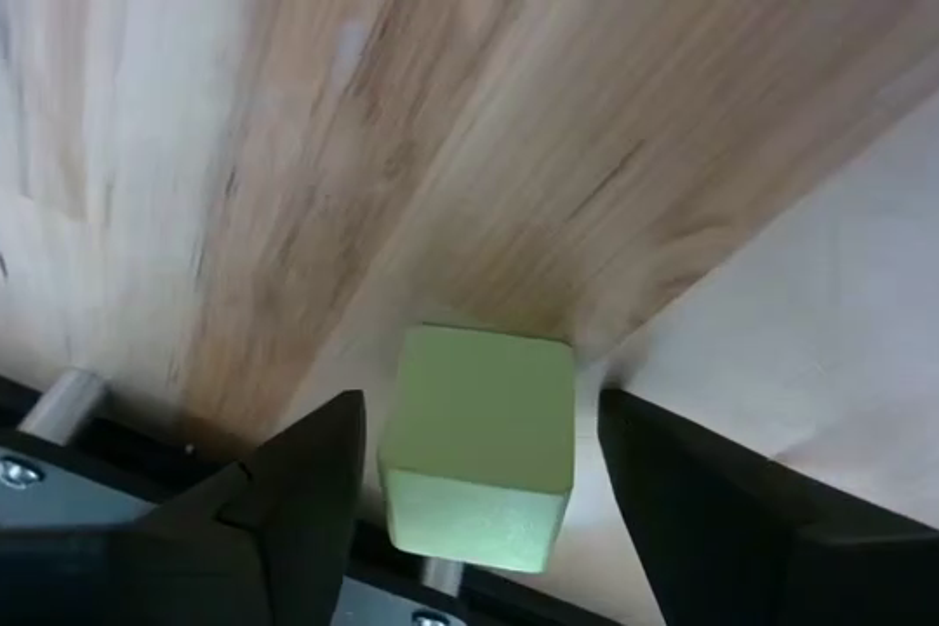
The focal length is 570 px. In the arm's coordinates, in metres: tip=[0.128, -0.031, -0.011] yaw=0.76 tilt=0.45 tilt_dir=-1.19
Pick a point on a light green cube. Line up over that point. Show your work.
Light green cube: at (482, 442)
Spot straight below the gripper: (483, 416)
Error right in the image ≈ 0.000 m
Error up in the image ≈ 0.016 m, ignoring height (the point only appears below the landing spot because of the viewpoint)
Image right, in the arm's axes = (cos(yaw), sin(yaw)) = (cos(0.76), sin(0.76)) = (0.725, 0.689)
Image up, in the arm's axes = (-sin(yaw), cos(yaw)) = (-0.689, 0.725)
Move = error right × image right + error up × image up = 0.000 × (0.725, 0.689) + 0.016 × (-0.689, 0.725) = (-0.011, 0.012) m
Target = tip + move = (0.128, -0.031) + (-0.011, 0.012) = (0.117, -0.019) m
Distance to move = √((-0.011)² + 0.012²) = 0.016 m
Lined up to begin with (within 0.02 m)? 0.016 < 0.02, so yes
